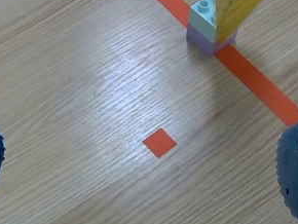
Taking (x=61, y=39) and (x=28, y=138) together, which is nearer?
(x=28, y=138)

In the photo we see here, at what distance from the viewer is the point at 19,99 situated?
13.40 inches

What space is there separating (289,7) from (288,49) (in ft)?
0.155

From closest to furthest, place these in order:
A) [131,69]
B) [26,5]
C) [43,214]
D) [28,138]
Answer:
[43,214] → [28,138] → [131,69] → [26,5]

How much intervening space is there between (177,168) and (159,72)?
0.288 feet

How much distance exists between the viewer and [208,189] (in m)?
0.306

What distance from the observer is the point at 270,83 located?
0.348m

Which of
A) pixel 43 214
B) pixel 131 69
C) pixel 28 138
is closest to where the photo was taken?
pixel 43 214

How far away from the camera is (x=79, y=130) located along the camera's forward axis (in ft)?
1.073

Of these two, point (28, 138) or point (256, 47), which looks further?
point (256, 47)

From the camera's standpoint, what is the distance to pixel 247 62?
35.7 centimetres

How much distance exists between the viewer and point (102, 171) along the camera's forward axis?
1.021 ft

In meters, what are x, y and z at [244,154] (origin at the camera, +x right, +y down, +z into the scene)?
(0.072, 0.033, 0.319)

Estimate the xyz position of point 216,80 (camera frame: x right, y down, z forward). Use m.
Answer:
(0.056, -0.026, 0.349)

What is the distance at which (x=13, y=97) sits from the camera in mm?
341

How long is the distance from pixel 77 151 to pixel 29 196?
0.051 metres

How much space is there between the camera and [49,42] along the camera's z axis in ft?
1.208

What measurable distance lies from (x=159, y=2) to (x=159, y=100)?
10.5cm

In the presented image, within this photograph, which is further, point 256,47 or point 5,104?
point 256,47

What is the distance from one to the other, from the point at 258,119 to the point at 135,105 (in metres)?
0.099

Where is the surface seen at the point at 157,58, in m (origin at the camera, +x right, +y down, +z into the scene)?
(0.007, -0.047, 0.360)

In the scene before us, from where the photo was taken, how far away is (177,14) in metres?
0.382

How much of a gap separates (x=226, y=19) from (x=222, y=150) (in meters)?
0.102
